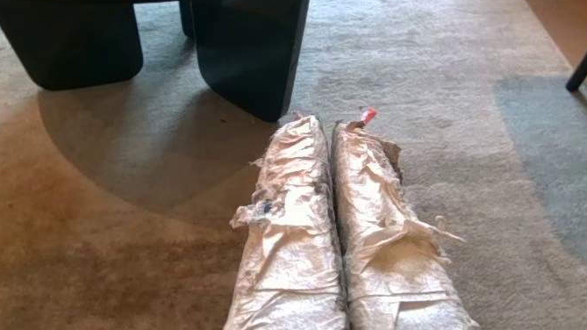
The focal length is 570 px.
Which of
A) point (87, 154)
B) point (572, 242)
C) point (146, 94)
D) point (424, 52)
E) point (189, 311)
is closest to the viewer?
point (189, 311)

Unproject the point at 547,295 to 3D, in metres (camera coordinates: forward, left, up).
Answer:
(0.904, -0.399, -0.207)

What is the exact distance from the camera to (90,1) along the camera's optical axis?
693mm

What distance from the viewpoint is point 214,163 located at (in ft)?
3.590

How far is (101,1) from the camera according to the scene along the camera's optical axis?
694 millimetres

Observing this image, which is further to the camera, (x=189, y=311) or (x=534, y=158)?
(x=534, y=158)

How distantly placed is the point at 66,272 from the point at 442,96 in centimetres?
85.0

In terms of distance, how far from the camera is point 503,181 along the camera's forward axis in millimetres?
1082

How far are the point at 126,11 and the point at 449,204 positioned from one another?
0.745 metres

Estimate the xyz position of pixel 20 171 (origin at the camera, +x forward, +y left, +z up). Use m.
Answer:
(1.072, 0.525, -0.014)

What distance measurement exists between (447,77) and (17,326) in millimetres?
1008

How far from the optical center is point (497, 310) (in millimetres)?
881

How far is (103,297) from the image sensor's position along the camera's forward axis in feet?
2.882

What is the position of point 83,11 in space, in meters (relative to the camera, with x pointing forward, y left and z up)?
(1.114, 0.416, 0.301)

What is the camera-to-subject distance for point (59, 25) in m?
1.122

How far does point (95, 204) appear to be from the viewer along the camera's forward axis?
1.013m

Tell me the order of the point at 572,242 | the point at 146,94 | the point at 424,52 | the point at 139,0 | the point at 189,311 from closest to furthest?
the point at 139,0, the point at 189,311, the point at 572,242, the point at 146,94, the point at 424,52

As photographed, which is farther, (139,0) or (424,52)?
(424,52)

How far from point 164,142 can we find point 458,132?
0.600 m

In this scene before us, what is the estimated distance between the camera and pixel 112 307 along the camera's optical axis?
86.6 cm

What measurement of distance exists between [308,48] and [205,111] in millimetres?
334

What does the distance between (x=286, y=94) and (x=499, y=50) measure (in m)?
0.612

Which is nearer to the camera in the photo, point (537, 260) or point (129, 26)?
point (537, 260)
